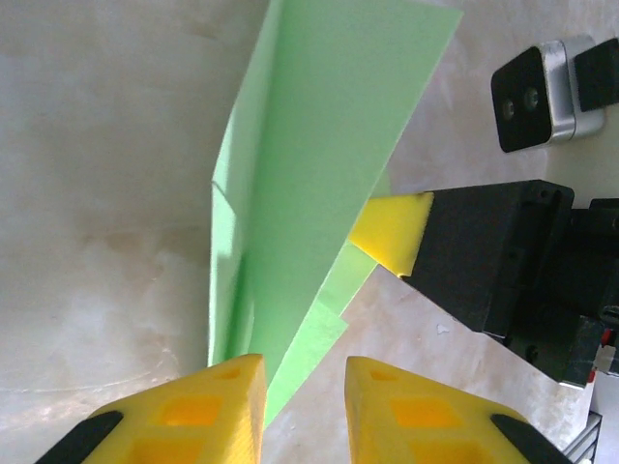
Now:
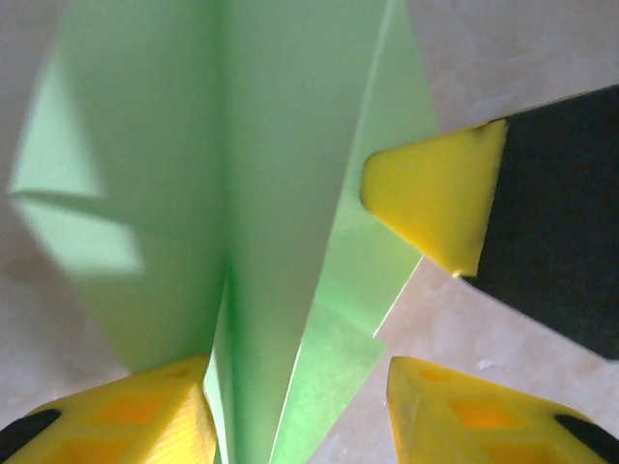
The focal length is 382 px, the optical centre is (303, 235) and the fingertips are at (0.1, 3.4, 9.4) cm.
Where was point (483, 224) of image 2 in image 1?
[416, 248]
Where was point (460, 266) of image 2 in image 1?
[402, 270]
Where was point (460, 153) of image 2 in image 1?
[407, 206]
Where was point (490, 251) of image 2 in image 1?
[419, 263]
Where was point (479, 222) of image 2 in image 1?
[414, 246]
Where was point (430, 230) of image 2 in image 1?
[385, 249]
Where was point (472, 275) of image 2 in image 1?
[408, 276]
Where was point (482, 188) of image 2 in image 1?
[417, 228]
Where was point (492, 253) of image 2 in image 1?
[420, 264]
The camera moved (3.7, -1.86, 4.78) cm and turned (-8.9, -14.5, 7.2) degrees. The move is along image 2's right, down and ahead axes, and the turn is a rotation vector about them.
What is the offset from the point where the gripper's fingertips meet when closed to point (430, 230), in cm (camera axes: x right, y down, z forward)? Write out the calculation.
Match in image 1: (385, 249)
Lens distortion: small
Corrected for the turn = (385, 249) rotated by (8.9, 14.5, -7.2) degrees = (493, 170)
Disparity in x = 493 − 430 = 63 px
Pixels from centre = 493 − 303 = 190 px
Depth = (focal length × move right − pixels from centre × move ahead) ÷ disparity = (382 × 3.7 − 190 × 4.78) ÷ 63 = (1413.4 − 908.2) ÷ 63 = 505.2 ÷ 63 = 8.0 cm
Right of the camera = (x − centre x) × depth ÷ focal length = (430 − 303) × 8.0 ÷ 382 = 2.7 cm
Down from the camera = (y − centre y) × depth ÷ focal length = (230 − 235) × 8.0 ÷ 382 = -0.1 cm
From the fingertips = (right, down, depth) − fingertips = (2.7, -0.1, 8.0) − (0.1, 3.4, 9.4) = (2.6, -3.5, -1.4) cm
Between the fingers? no
